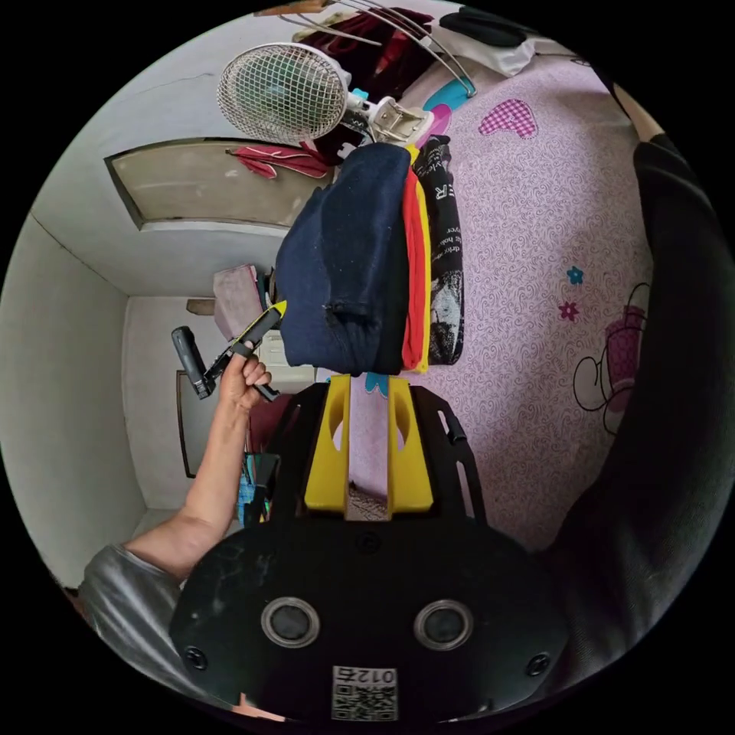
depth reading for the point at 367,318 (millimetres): 537
